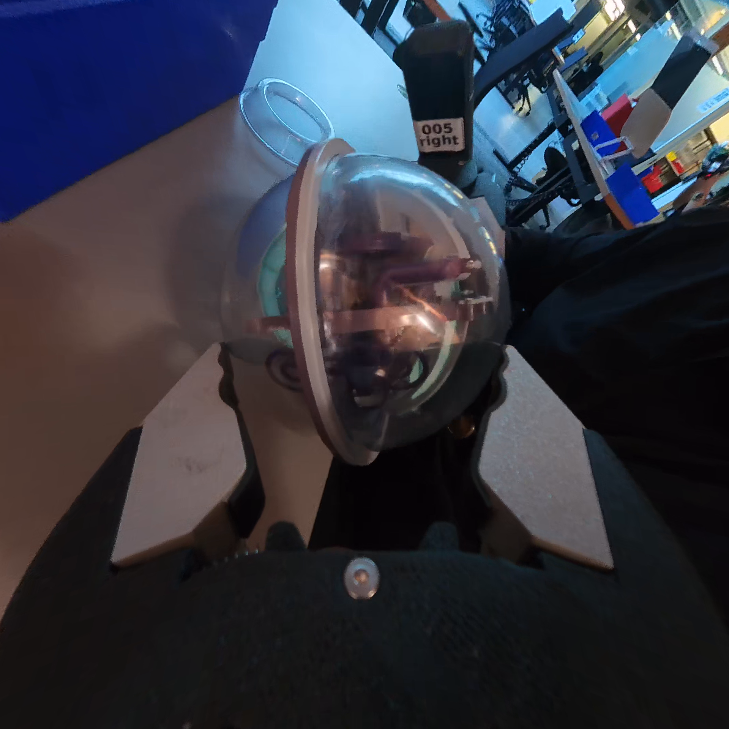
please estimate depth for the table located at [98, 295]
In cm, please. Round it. 18 cm.
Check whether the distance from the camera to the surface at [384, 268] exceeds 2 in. yes
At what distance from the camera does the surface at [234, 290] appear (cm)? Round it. I'd estimate 11 cm.
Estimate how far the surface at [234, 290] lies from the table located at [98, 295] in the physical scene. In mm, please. Best guess: 131 mm.
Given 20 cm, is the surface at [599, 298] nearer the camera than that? no
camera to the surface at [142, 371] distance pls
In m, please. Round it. It's about 0.18 m away.
